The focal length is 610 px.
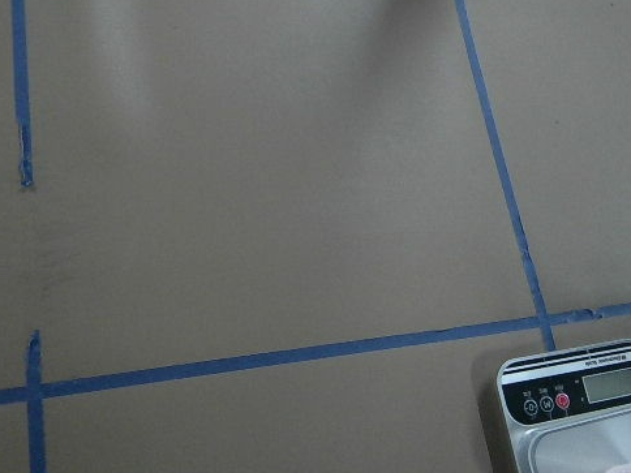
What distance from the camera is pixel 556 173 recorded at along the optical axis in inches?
22.22

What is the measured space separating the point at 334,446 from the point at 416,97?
311 millimetres

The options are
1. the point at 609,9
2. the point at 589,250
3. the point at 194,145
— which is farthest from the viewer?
the point at 609,9

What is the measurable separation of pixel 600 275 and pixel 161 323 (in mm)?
383

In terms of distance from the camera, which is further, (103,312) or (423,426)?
(423,426)

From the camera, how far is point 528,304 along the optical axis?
51.6 cm

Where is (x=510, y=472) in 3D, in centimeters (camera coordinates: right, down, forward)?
(15.2, 18.4, 46.7)

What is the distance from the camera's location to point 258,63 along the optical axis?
52.4cm

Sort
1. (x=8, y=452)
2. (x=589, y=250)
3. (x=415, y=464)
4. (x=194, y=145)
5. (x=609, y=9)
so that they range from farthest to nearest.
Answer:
(x=609, y=9) → (x=589, y=250) → (x=194, y=145) → (x=415, y=464) → (x=8, y=452)

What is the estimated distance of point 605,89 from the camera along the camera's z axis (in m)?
0.611

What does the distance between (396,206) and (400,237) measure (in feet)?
0.091

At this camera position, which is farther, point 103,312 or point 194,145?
point 194,145

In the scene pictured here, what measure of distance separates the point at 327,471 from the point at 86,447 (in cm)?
16.7

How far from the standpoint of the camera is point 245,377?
44.2cm

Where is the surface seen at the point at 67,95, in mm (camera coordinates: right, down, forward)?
(-193, -109, 474)

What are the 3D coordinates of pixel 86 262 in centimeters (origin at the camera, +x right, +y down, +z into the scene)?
(-16.5, 1.9, 44.0)

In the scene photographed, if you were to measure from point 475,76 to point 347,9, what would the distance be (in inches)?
5.32

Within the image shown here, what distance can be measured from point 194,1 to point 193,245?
8.62 inches

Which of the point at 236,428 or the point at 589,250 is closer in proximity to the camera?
the point at 236,428

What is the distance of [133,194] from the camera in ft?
1.519

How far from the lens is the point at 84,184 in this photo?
456 mm

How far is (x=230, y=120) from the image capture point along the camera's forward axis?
1.643ft

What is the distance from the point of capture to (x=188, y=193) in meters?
0.473
